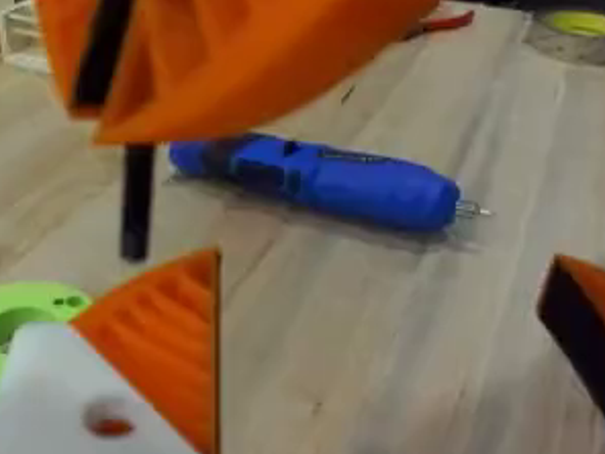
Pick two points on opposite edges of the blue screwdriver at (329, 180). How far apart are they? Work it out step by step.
Actual span: about 4.1 cm
Edge pixels: (323, 210), (336, 150)
Apparent span = sqrt((336 - 323)^2 + (210 - 150)^2) = 61 px
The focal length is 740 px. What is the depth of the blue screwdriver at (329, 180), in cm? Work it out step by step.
Distance = focal length * actual span / apparent span = 740 * 4.1 / 61 = 49.7 cm
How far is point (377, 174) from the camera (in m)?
0.487
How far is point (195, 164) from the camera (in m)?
0.544
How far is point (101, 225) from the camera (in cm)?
50.8
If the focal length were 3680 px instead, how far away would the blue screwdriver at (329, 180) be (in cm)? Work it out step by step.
Distance = focal length * actual span / apparent span = 3680 * 4.1 / 61 = 247.3 cm
